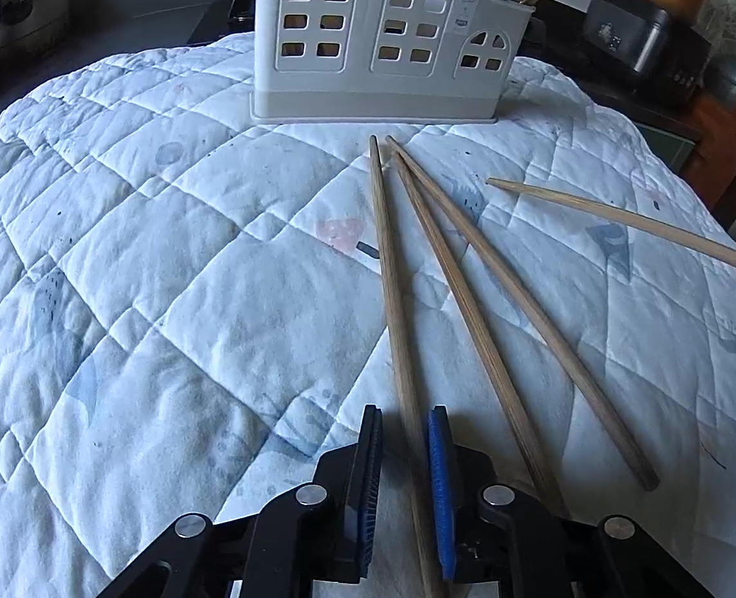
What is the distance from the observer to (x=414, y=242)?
0.183 meters

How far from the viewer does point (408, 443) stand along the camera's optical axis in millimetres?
120

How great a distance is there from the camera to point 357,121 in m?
0.255

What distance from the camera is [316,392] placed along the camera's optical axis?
0.428 ft

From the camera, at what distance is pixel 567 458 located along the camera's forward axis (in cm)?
12.3

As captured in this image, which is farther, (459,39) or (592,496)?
(459,39)

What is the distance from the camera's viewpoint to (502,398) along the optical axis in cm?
13.3

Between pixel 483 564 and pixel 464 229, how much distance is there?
0.156 meters

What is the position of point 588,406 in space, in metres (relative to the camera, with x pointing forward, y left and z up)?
(0.137, -0.088, -0.043)

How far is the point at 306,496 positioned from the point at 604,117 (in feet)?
1.574

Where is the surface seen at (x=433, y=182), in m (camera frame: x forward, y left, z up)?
(0.209, -0.035, 0.064)

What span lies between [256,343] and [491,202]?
151 millimetres

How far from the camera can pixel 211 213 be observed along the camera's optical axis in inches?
7.08

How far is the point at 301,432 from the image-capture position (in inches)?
4.77

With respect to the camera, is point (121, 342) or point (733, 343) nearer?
point (121, 342)

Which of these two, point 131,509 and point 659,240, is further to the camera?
point 659,240

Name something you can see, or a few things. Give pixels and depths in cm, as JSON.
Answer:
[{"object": "white quilt", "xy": [144, 301], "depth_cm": 14.4}, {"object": "holder", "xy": [382, 31], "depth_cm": 20.8}]

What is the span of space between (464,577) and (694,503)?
13.3 centimetres
